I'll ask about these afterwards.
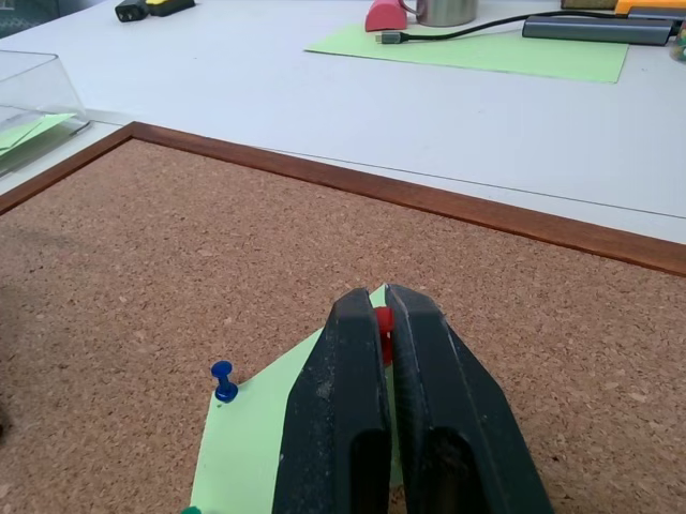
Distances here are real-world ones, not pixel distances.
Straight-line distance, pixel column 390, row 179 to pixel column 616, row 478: 16.2 cm.
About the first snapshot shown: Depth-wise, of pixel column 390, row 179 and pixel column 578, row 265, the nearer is pixel column 578, row 265.
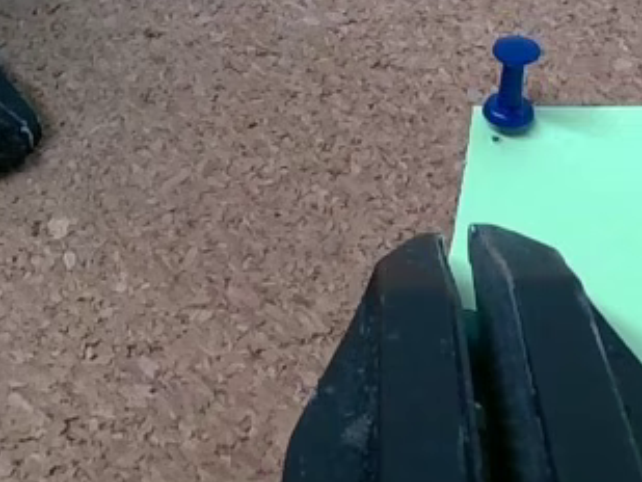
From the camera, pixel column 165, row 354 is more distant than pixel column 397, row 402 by 4.8 cm.
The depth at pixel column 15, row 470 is 11.1 cm.
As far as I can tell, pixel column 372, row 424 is 6.8 cm from the camera.
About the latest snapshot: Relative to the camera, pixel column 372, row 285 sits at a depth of 8.5 cm.
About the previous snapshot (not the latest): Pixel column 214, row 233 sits 21.5 cm from the camera.
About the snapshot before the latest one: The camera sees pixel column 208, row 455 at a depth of 13.2 cm.
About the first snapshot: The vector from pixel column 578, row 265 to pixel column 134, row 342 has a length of 18.5 cm.
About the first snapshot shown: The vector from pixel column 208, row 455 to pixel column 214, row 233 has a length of 11.4 cm.
